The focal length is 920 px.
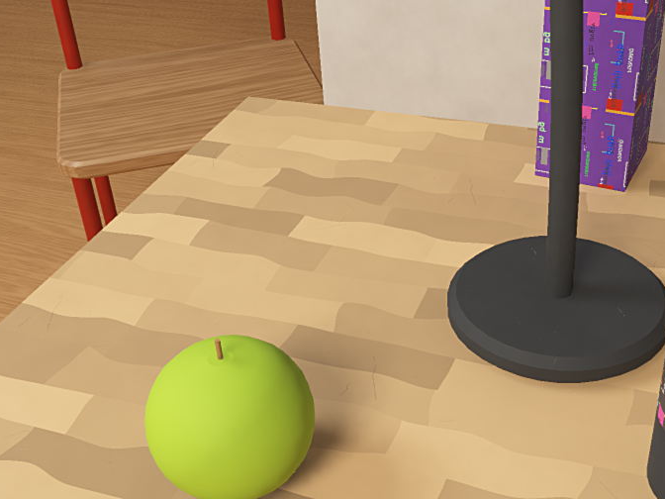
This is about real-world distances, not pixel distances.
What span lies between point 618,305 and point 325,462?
0.186 metres

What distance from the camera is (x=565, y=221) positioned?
484 mm

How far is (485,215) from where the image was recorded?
624mm

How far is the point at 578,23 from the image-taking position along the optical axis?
43.3cm

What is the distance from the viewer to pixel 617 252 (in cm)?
54.4

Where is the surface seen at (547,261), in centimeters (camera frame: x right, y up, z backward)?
(11.9, -0.7, -50.5)

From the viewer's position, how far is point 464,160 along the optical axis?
691 mm

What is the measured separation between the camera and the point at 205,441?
0.388 meters

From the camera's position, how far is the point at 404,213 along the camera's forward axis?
24.95 inches

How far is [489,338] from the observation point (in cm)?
48.8

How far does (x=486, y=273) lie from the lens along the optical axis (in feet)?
1.759

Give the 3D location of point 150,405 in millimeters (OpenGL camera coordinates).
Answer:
(-80, -69, -410)

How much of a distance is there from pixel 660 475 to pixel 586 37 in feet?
0.999

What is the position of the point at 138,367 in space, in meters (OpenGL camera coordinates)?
(-0.108, -0.066, -0.516)
